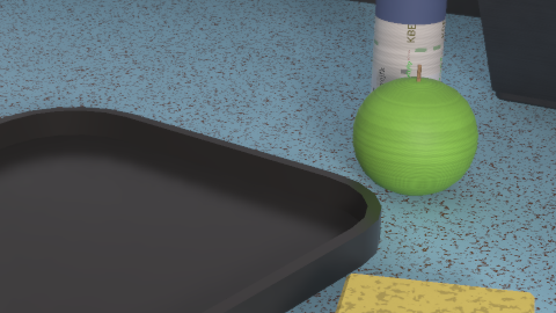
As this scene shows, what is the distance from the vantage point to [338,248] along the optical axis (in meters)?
0.662

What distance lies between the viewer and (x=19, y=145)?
835 mm

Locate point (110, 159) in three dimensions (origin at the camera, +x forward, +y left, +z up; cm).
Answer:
(81.6, 10.7, -0.2)

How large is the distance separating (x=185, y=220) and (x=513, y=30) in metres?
0.301

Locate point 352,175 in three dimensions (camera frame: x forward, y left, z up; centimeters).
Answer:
(80.9, -4.7, -1.2)

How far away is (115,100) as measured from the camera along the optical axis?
936 millimetres

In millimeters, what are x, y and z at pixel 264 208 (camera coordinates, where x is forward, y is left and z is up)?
(749, 8, -30)

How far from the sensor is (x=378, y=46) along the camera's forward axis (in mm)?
872

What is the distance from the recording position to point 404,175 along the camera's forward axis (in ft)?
2.457

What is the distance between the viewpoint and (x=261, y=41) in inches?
43.01

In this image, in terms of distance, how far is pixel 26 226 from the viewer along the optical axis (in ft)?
2.349

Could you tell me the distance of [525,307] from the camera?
573 mm

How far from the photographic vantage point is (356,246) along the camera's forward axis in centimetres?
67.6
